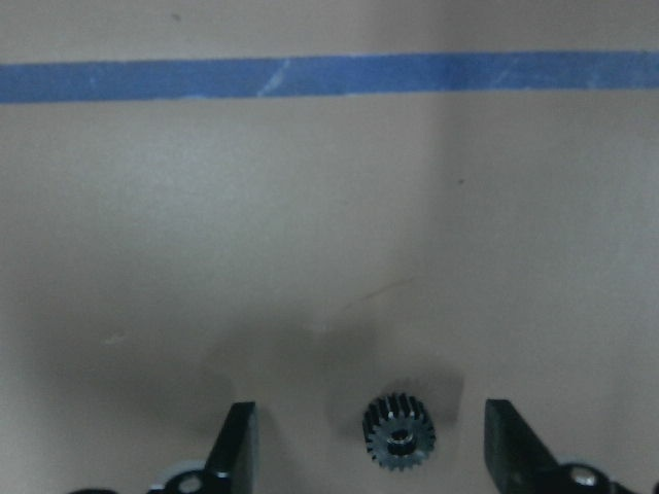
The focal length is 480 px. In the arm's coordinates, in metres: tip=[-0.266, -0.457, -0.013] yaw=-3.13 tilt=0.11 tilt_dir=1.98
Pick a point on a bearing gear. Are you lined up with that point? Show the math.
Bearing gear: pixel (399, 431)
Where the gripper would land: (369, 420)
Offset right in the picture ≈ 0.008 m
Offset up in the picture ≈ 0.002 m
Picture right, in the arm's axes = (cos(yaw), sin(yaw)) = (cos(-3.13), sin(-3.13)) = (-1.000, -0.012)
Picture up, in the arm's axes = (-sin(yaw), cos(yaw)) = (0.012, -1.000)
Move = offset right × picture right + offset up × picture up = 0.008 × (-1.000, -0.012) + 0.002 × (0.012, -1.000) = (-0.008, -0.002) m
Goal = tip + move = (-0.266, -0.457) + (-0.008, -0.002) = (-0.274, -0.459) m
Length of the move = √((-0.008)² + (-0.002)²) = 0.008 m
Lined up (within 0.02 m)? 0.008 < 0.02, so yes
